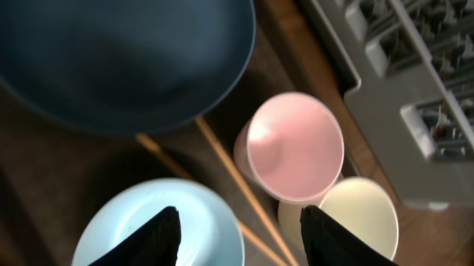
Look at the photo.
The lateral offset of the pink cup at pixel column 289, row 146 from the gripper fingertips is five centimetres to the right.
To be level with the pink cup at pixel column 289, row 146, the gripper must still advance thirteen centimetres.
